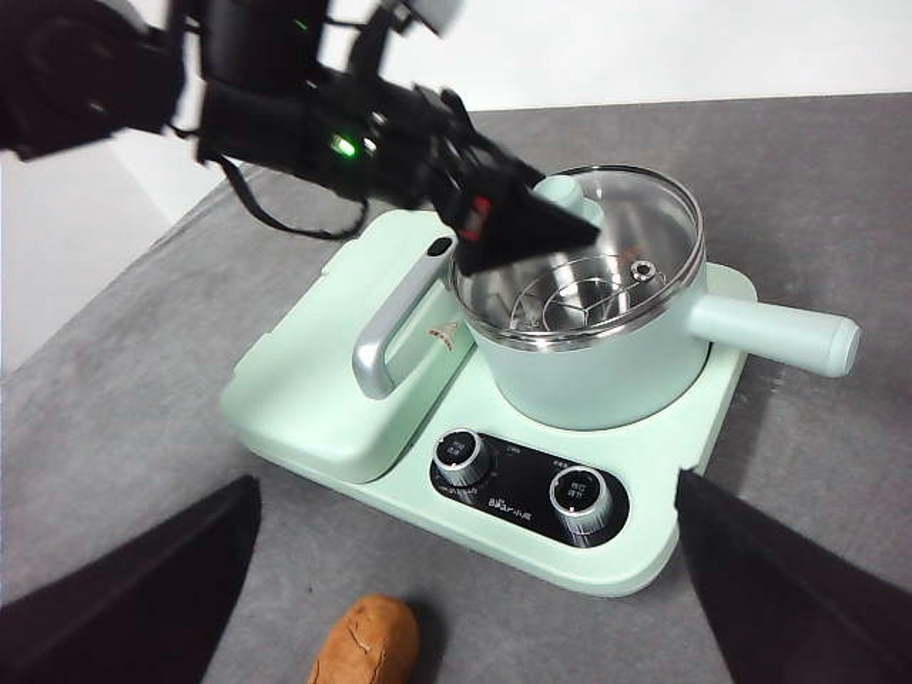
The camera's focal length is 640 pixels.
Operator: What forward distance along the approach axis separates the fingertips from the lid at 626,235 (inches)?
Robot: Approx. 11.6 in.
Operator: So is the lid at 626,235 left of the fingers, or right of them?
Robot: Right, that's it.
